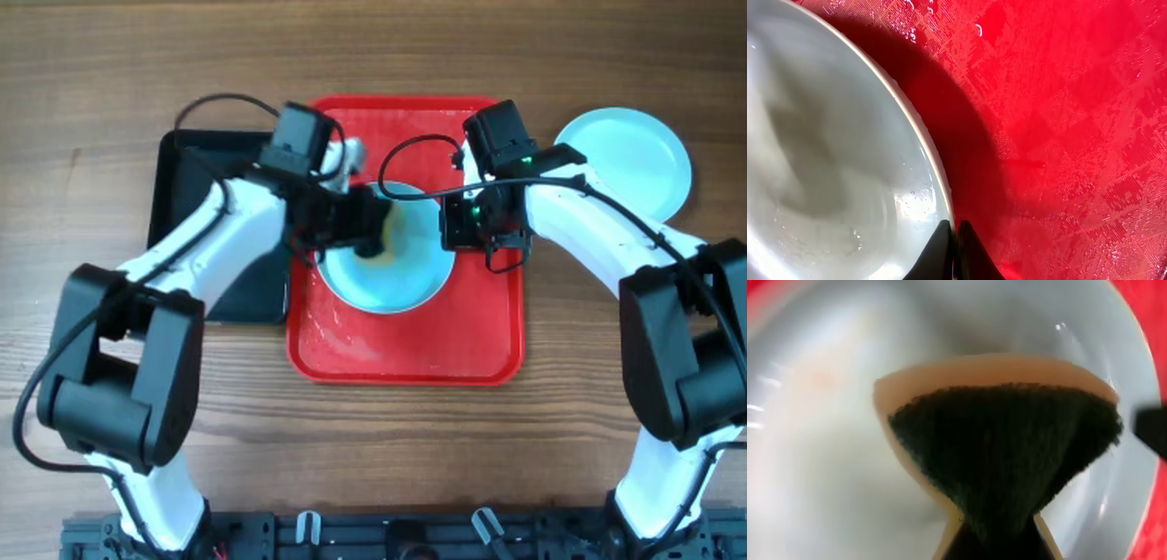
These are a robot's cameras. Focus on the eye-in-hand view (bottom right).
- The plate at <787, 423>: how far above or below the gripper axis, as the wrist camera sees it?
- up by 1.9 cm
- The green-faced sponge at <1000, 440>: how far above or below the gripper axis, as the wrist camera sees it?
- up by 3.0 cm
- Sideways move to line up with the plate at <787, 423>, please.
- left by 6.2 cm
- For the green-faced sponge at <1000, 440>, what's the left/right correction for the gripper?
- right by 0.1 cm
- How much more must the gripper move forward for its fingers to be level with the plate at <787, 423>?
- ~2.2 cm
